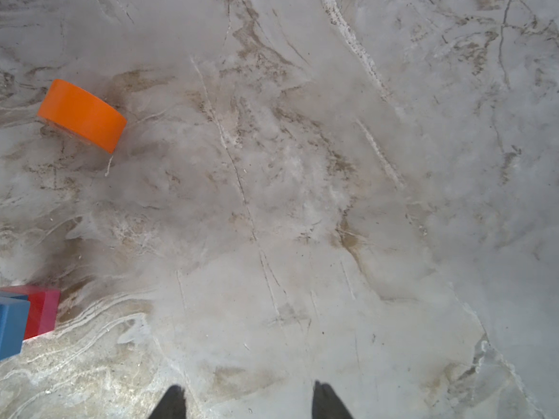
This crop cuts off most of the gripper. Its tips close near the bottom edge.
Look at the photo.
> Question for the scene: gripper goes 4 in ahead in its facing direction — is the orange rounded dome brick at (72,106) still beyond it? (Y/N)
Y
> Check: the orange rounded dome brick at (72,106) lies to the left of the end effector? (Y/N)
Y
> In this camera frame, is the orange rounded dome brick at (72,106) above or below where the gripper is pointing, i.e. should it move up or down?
up
